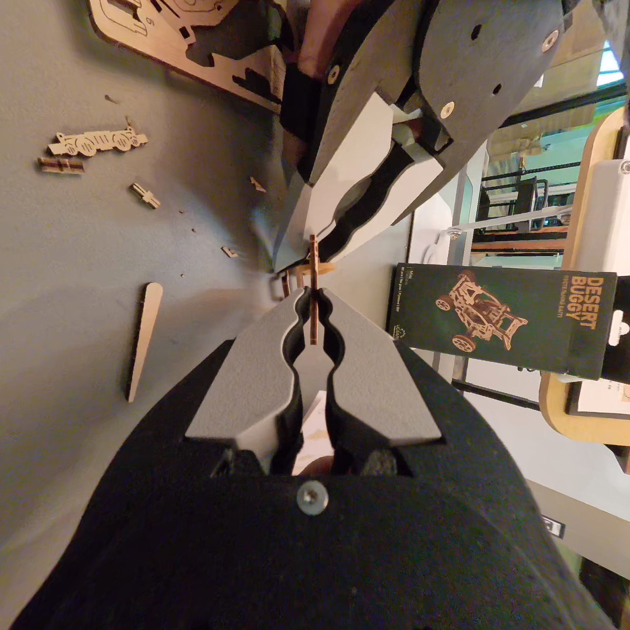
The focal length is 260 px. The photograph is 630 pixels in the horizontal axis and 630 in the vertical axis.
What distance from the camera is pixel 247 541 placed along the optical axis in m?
0.044

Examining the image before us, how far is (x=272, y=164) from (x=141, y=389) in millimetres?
142

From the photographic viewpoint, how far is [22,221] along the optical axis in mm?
88

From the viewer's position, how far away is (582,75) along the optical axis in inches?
90.78

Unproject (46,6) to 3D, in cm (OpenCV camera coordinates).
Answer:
(-8.7, -10.0, 8.6)

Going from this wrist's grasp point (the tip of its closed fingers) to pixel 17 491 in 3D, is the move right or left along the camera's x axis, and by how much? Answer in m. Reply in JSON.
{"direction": "left", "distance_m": 0.107}

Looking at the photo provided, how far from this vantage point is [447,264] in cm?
47.4

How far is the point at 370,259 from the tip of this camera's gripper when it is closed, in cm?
13.3

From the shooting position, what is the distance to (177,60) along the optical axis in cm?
11.1

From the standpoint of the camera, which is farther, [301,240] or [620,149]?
[620,149]

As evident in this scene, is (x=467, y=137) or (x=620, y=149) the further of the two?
(x=620, y=149)

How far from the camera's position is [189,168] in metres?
0.125

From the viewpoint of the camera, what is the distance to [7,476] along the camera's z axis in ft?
0.302

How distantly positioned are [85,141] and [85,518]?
116 mm

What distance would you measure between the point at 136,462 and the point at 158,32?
15.3 cm

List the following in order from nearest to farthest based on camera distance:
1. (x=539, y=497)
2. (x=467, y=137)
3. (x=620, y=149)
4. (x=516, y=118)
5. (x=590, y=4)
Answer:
(x=467, y=137) < (x=620, y=149) < (x=516, y=118) < (x=590, y=4) < (x=539, y=497)

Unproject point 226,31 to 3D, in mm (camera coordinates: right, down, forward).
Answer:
(-42, -135, 126)

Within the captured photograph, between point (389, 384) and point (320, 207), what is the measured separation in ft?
0.298

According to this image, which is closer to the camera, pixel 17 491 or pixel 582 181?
pixel 17 491

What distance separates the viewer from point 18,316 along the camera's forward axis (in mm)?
90

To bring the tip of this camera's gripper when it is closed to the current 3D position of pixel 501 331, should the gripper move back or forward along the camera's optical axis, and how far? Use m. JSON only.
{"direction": "forward", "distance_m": 0.103}

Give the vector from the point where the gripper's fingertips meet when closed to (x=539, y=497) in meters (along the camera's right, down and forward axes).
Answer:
(3.128, 2.550, 3.523)

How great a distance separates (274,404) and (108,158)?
11.4cm

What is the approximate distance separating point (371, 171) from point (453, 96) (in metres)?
0.039

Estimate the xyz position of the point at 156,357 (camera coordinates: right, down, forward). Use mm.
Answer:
(-75, 20, 125)

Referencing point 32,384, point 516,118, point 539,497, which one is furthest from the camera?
point 539,497

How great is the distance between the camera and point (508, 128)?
10.282 ft
